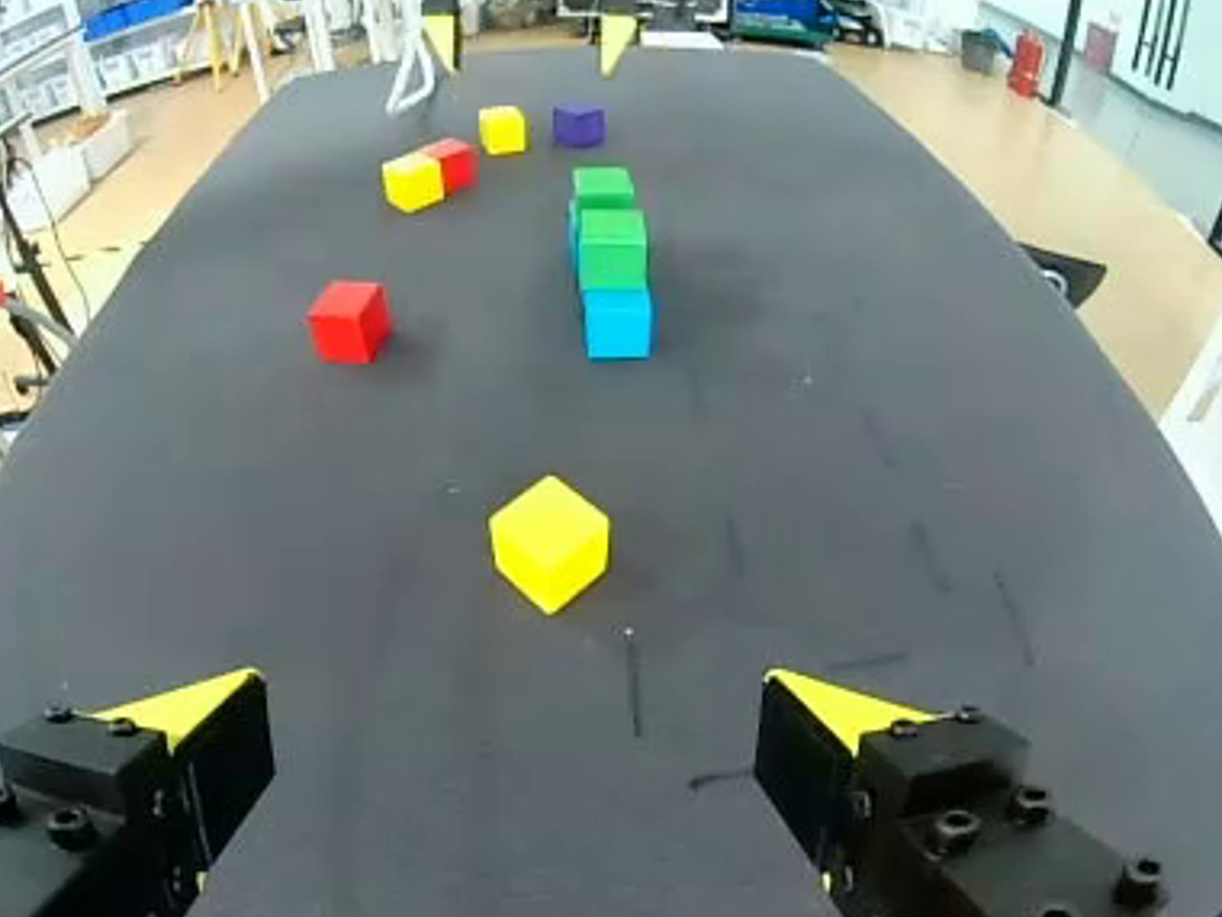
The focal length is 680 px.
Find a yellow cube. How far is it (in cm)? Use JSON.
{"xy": [551, 538], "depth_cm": 22.4}
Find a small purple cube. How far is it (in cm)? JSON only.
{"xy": [577, 127], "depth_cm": 49.8}
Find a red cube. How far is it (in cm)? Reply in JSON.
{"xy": [348, 320], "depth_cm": 32.0}
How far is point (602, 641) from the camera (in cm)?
23.0
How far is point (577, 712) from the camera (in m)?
0.212
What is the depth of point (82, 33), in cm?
286.3
